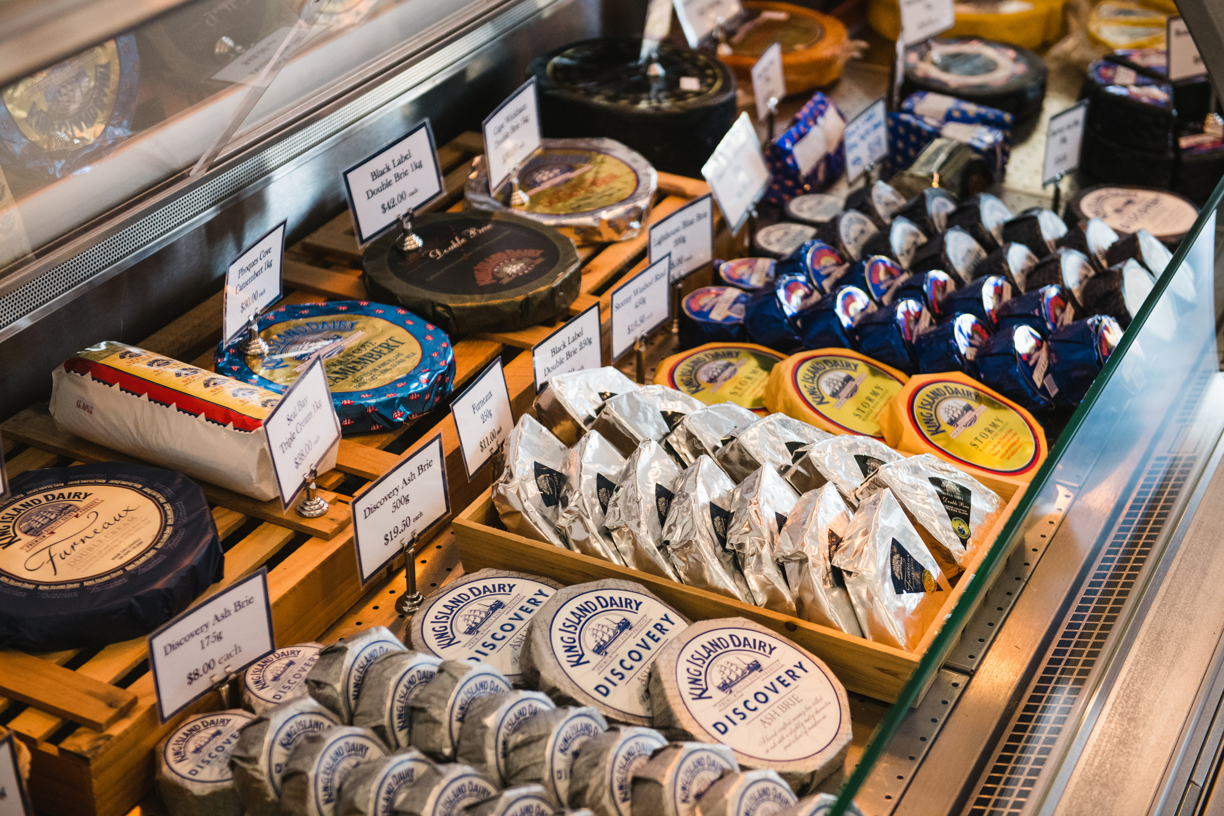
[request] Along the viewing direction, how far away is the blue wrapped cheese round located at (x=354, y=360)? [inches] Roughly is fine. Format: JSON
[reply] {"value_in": 59}
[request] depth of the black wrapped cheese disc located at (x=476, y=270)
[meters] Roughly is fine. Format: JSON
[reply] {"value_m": 1.62}
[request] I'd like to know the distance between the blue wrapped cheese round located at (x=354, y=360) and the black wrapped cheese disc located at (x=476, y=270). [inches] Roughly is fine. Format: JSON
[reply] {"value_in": 7}
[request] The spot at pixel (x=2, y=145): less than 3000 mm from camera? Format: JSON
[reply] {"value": true}
